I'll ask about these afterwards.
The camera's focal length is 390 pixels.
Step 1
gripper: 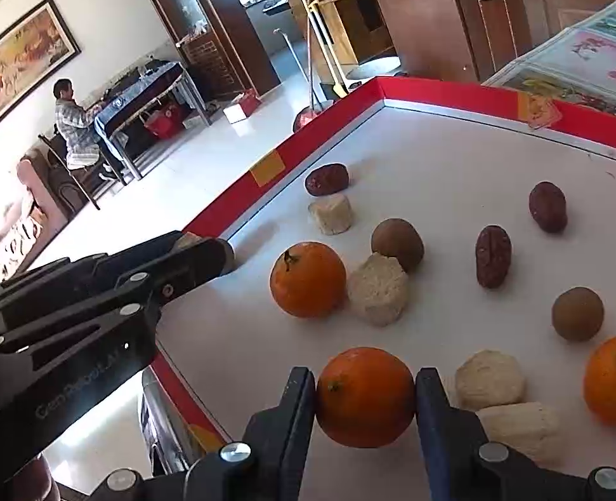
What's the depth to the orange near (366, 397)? 0.10 meters
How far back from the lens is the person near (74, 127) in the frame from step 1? 3.07 meters
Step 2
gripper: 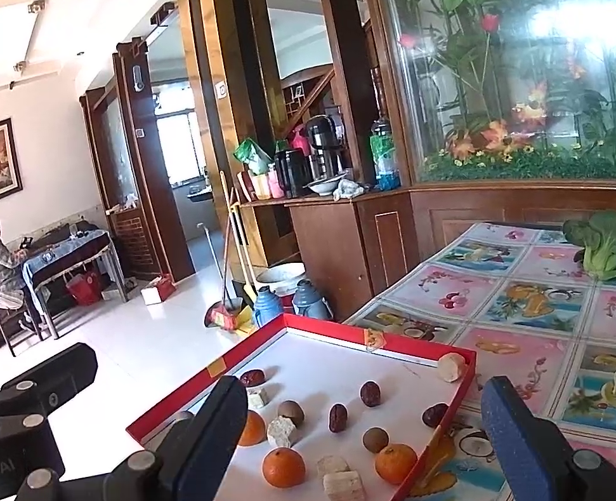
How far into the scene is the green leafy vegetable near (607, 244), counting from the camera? 0.44 meters
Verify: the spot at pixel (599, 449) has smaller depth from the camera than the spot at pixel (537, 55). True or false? true
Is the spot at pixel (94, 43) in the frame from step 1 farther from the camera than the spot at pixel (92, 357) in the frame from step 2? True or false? true
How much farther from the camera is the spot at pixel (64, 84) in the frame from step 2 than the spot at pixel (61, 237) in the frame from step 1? 0.59 meters
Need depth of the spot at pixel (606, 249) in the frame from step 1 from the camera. 0.14 meters
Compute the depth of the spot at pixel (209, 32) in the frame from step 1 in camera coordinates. 3.27 meters
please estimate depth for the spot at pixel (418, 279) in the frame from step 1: 0.18 meters
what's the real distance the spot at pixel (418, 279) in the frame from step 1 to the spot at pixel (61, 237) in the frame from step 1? 4.07 meters
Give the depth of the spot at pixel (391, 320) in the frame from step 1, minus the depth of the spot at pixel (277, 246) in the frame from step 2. -2.21 meters
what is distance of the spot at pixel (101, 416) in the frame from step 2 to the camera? 1.73 meters
